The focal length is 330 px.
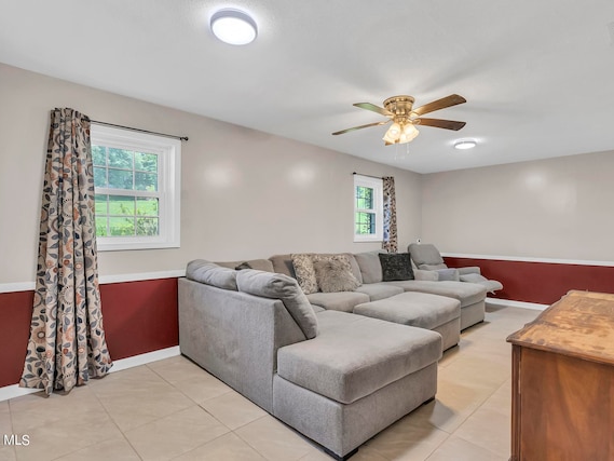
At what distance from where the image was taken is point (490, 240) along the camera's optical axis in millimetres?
5680

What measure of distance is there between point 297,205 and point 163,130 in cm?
181

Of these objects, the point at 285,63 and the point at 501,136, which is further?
the point at 501,136

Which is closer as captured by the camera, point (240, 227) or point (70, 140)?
point (70, 140)

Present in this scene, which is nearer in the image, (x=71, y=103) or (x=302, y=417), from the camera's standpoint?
(x=302, y=417)

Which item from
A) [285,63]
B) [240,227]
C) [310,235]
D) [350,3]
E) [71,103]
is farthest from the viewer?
[310,235]

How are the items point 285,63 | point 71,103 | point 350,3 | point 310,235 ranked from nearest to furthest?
point 350,3 < point 285,63 < point 71,103 < point 310,235

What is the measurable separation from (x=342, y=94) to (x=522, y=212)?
163 inches

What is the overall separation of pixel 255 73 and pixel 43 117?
167 centimetres

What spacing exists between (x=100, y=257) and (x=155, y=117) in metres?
1.37

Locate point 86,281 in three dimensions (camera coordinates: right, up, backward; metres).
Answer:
(-1.72, -0.40, -2.68)

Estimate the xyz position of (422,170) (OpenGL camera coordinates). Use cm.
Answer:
(218, 114, -619)

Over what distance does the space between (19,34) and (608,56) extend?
3729 millimetres

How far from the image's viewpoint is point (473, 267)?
18.4ft

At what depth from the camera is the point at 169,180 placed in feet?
11.0

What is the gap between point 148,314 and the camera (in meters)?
3.14

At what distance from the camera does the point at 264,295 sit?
87.2 inches

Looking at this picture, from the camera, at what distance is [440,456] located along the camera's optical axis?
177cm

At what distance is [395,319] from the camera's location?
118 inches

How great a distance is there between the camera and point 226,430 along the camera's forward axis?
204 cm

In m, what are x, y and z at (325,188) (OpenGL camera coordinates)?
(0.27, 0.60, -4.76)

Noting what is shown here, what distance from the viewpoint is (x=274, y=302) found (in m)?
2.12

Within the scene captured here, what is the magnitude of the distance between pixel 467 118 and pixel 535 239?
298 centimetres
